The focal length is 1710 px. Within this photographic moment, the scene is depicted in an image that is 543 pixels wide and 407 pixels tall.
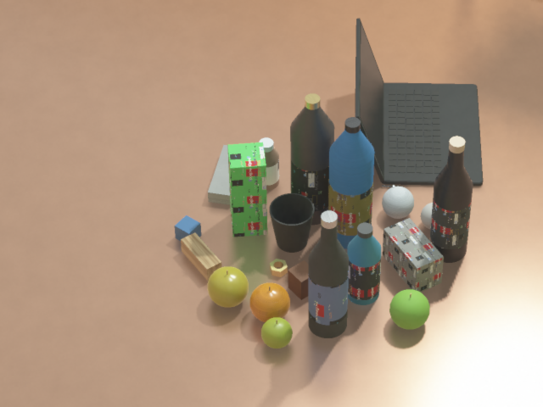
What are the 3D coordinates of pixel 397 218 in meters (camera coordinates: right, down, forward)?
(0.259, 0.031, 3.513)

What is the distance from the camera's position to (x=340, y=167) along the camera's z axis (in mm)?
3318

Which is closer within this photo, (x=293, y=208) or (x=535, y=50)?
(x=293, y=208)

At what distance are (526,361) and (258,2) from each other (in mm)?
1212

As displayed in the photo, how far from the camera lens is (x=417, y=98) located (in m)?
3.772

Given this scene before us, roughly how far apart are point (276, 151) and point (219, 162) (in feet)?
0.456

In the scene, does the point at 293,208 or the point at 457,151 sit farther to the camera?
the point at 293,208

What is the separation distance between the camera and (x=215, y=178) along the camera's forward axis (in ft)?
11.758

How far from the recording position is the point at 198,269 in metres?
3.433

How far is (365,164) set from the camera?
3314 mm

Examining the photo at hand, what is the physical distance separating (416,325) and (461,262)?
0.727ft

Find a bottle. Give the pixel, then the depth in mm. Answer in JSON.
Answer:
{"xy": [311, 154], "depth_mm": 3381}

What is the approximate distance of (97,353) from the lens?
3293mm

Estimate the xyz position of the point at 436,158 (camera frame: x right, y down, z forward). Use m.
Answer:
(0.352, -0.097, 3.639)

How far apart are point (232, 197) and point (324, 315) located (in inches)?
12.91

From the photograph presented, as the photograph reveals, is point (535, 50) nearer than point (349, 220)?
No

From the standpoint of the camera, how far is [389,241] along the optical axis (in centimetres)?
340.5

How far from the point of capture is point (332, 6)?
4.023 m
